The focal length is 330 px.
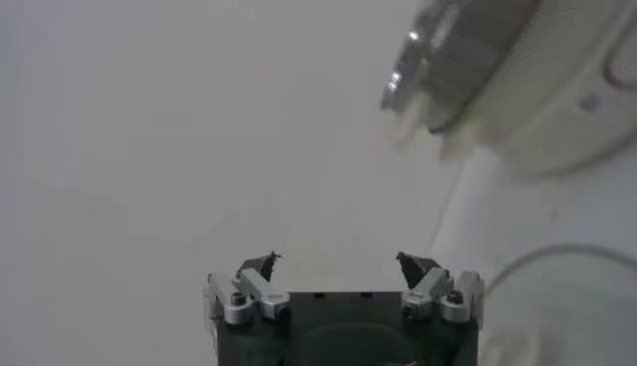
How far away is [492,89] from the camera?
0.301m

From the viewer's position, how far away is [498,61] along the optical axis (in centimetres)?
28.0

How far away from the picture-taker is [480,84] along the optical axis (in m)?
0.296

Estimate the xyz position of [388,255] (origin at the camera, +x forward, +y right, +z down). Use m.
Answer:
(0.634, 0.135, 0.129)

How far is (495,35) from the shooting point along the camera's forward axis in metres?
0.264

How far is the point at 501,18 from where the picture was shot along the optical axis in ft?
0.842

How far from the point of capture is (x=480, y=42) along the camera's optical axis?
267 mm

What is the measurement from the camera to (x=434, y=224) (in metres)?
0.638

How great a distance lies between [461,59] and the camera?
0.904 ft

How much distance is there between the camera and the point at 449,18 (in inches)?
10.16
